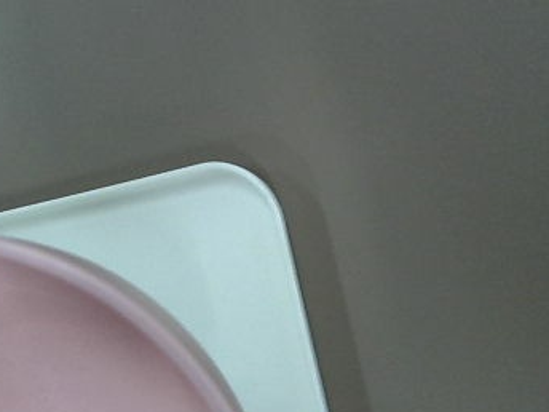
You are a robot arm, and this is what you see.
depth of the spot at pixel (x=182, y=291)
385 millimeters.
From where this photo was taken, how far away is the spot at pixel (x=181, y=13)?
369 millimeters.
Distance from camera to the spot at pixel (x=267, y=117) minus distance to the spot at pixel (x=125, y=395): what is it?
161 millimeters.
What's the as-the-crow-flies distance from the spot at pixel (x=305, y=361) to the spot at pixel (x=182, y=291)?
72 millimeters.
